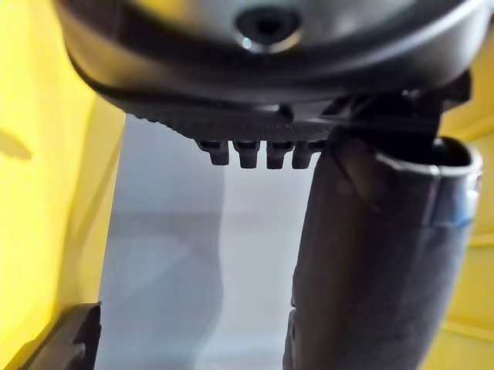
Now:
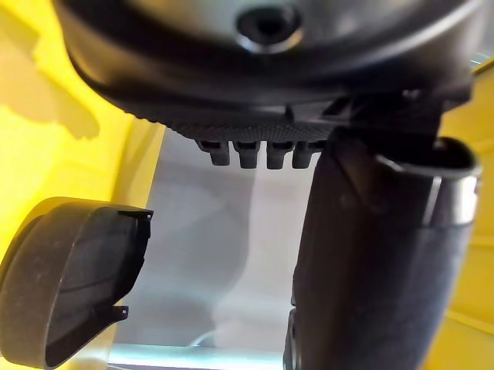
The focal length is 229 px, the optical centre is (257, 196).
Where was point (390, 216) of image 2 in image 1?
on the gripper
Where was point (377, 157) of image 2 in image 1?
on the gripper
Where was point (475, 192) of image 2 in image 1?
on the gripper
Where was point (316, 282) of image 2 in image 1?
on the gripper
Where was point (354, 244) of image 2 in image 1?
on the gripper
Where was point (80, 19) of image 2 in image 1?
on the gripper
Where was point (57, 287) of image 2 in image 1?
out of view
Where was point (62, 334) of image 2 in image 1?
out of view
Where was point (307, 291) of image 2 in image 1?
on the gripper
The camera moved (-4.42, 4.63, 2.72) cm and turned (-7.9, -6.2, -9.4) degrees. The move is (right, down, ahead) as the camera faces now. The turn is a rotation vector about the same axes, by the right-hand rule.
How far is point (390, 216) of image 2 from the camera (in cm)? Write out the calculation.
Match in image 1: it moves with the camera, so can't triangulate
Depth by eye ≈ 4.2 cm
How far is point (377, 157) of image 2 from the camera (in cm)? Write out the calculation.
Match in image 1: it moves with the camera, so can't triangulate
Depth by eye ≈ 4.3 cm
